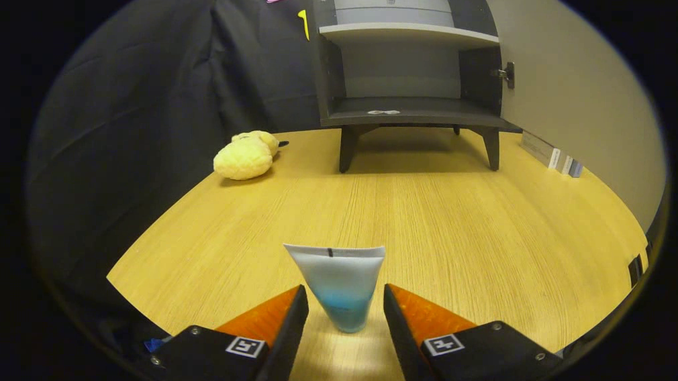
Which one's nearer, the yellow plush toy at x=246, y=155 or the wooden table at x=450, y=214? the wooden table
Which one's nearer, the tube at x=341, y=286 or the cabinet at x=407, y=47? the tube
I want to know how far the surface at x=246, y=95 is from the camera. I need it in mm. 820 mm
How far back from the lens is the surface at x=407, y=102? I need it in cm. 43.0 cm
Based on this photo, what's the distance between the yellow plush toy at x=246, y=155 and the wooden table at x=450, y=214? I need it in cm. 38.6 cm
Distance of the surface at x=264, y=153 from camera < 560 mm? yes
